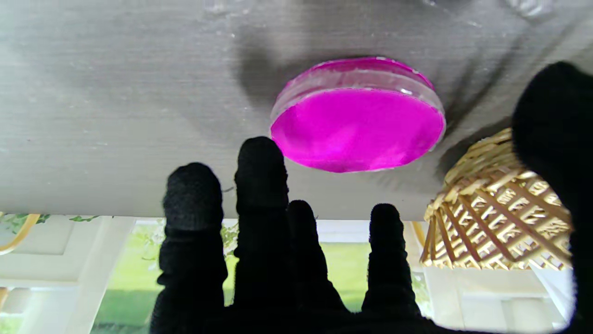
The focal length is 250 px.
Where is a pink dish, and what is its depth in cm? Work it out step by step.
Pixel: (359, 116)
Edge pixels: (272, 121), (442, 108)
Span in the image = sqrt((442 - 272)**2 + (121 - 108)**2) = 170 px
Real span ~ 7.5 cm
Depth = focal length * real span / span in the image = 250 * 7.5 / 170 = 11.0 cm
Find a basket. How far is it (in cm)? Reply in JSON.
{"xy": [497, 216], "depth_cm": 13.2}
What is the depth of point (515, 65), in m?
0.101
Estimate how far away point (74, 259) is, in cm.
44.3
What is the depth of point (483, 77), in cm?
10.9
